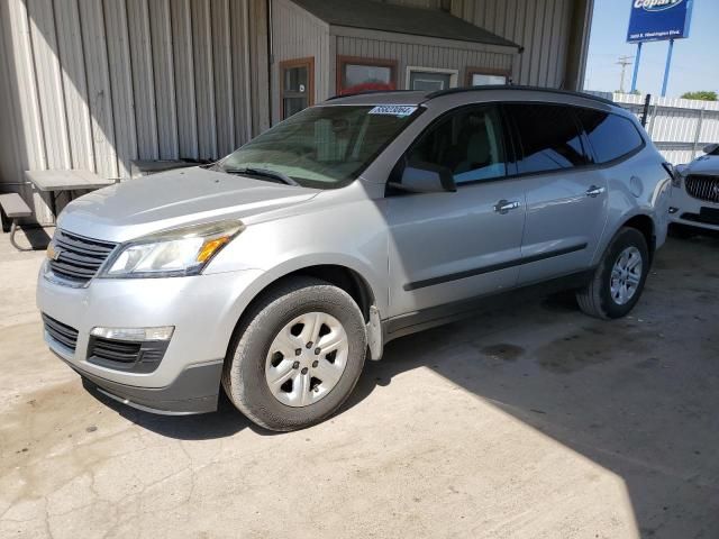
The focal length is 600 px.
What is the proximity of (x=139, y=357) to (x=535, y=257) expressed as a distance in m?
2.72

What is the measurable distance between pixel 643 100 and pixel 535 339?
12.2 m

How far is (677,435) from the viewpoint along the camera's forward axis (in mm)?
3340

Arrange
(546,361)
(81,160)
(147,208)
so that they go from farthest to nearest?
(81,160)
(546,361)
(147,208)

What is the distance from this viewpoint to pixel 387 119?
3803 millimetres

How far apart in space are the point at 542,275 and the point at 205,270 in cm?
258

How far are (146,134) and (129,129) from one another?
0.23 metres

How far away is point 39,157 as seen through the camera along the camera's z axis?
25.7 feet

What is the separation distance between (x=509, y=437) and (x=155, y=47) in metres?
7.37

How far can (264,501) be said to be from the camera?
2.70m

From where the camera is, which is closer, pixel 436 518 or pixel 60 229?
pixel 436 518

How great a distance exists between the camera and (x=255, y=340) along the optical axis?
292 centimetres

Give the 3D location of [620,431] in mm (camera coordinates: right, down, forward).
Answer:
(1457, 906, 3350)

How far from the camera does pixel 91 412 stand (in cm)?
342

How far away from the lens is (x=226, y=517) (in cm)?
260

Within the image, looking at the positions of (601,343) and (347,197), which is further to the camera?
(601,343)

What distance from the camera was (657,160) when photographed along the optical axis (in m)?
5.14

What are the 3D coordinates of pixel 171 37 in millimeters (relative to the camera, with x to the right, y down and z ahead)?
(-2618, -3227, 8352)

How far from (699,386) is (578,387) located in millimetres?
829

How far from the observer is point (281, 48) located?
866cm

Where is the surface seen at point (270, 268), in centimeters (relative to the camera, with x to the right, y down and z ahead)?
(-43, 0, 291)

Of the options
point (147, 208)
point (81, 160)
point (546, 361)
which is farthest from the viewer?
point (81, 160)
